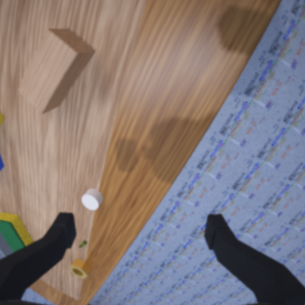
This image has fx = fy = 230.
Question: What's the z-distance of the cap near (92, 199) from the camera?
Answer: Approximately 0.246 meters

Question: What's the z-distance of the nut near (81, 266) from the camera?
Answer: Approximately 0.325 meters

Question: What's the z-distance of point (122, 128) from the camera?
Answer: Approximately 0.214 meters

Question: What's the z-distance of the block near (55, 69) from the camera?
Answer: Approximately 0.170 meters

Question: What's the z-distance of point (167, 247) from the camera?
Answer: Approximately 1.305 meters

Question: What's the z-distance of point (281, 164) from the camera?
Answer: Approximately 0.904 meters

